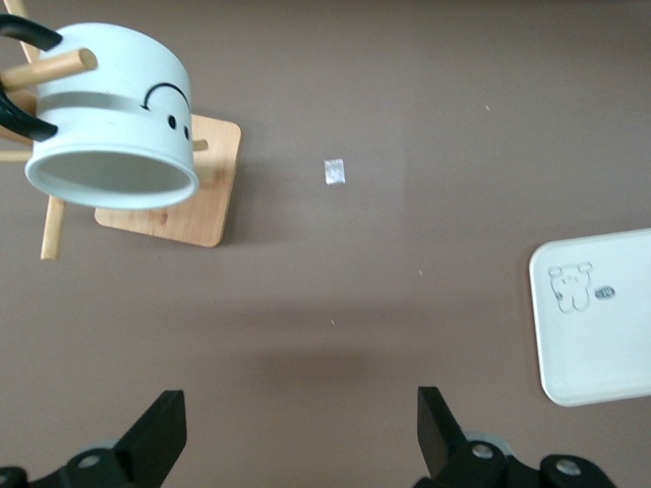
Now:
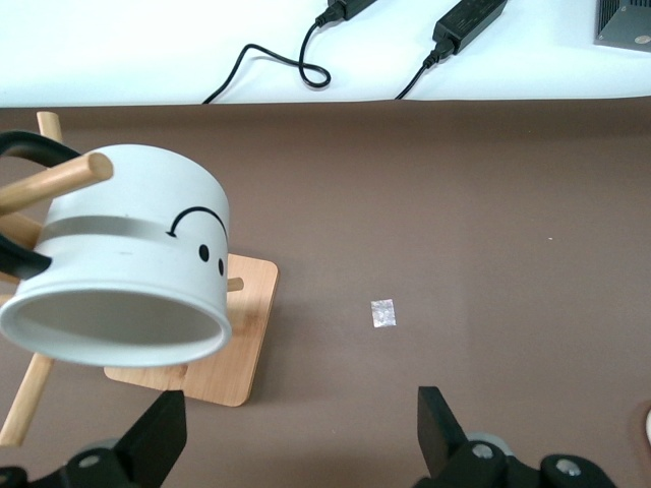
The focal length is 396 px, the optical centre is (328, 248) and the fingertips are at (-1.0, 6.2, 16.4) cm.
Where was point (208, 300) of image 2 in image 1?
[179, 159]
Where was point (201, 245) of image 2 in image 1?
[169, 115]
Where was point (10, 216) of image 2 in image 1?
[18, 91]
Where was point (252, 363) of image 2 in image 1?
[222, 212]
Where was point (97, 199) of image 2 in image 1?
[81, 77]
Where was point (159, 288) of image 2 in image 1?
[140, 149]
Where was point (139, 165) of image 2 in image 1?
[110, 45]
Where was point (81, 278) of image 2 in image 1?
[83, 141]
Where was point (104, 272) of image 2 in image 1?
[99, 137]
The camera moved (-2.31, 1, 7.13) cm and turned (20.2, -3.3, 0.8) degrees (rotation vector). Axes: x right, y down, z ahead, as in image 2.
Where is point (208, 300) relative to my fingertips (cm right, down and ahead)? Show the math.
Match in image 1: (179, 159)
Lens distortion: small
With the camera's turn undone = (179, 159) rotated by (-20.2, 3.3, -0.8) degrees = (206, 303)
Shift in y = 303 − 300 = 3 px, too small to triangulate
Estimated depth ≈ 17.6 cm
Right of the camera = (x − centre x) × depth ÷ focal length = (208 − 328) × 17.6 ÷ 396 = -5.3 cm
Down from the camera = (y − centre y) × depth ÷ focal length = (300 − 248) × 17.6 ÷ 396 = 2.3 cm
From the fingertips = (right, down, depth) − fingertips = (-5.3, 2.3, 17.6) − (-1.0, 6.2, 16.4) = (-4.3, -3.9, 1.2) cm
Between the fingers? no
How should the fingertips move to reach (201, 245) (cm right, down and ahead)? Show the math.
Match in image 1: (169, 115)
Lens distortion: small
With the camera's turn undone = (169, 115) rotated by (-20.2, 3.3, -0.8) degrees = (202, 262)
Shift in y = 262 − 245 = 17 px
Pixels from centre = 262 − 248 = 14 px
Depth = (focal length × move down − pixels from centre × move ahead) ÷ shift = (396 × 1 − 14 × 7.13) ÷ 17 = (396 − 99.82) ÷ 17 = 296.18 ÷ 17 = 17.4 cm
Right of the camera = (x − centre x) × depth ÷ focal length = (201 − 328) × 17.4 ÷ 396 = -5.6 cm
Down from the camera = (y − centre y) × depth ÷ focal length = (245 − 248) × 17.4 ÷ 396 = -0.1 cm
From the fingertips = (right, down, depth) − fingertips = (-5.6, -0.1, 17.4) − (-1.0, 6.2, 16.4) = (-4.6, -6.3, 1.0) cm
Between the fingers? no
